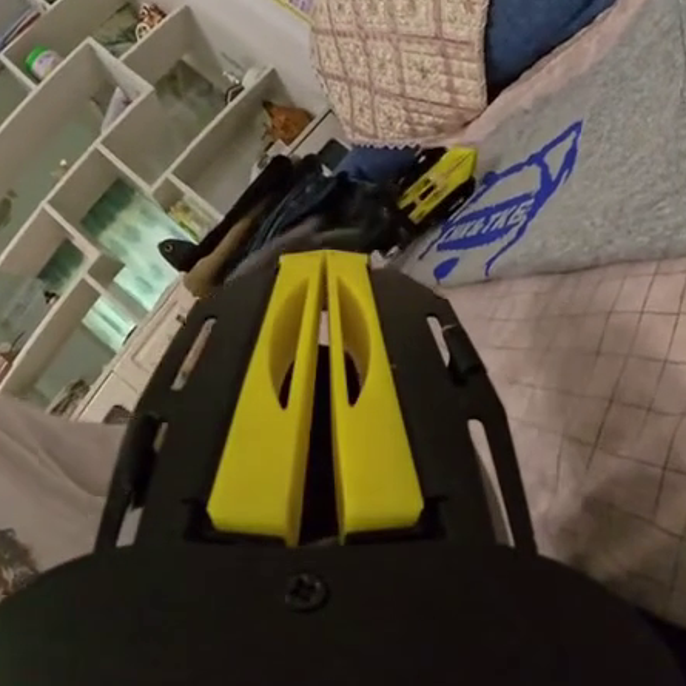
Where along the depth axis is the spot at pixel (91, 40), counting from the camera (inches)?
Depth: 75.9 inches.

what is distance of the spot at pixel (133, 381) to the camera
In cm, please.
The depth is 209.5 centimetres.

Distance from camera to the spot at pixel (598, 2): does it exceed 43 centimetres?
yes

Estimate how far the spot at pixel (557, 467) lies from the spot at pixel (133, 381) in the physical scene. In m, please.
My estimate is 2.228 metres.

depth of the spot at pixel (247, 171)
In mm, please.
I'd estimate 2647 millimetres.

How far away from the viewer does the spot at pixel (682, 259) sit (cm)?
19.3 centimetres from the camera.

